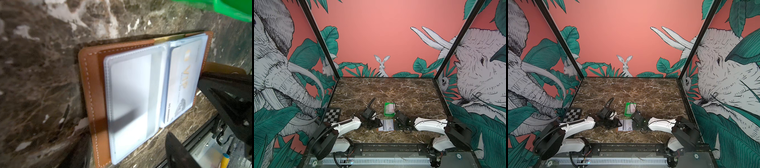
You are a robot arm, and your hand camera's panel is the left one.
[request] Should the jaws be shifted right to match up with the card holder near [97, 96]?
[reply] No.
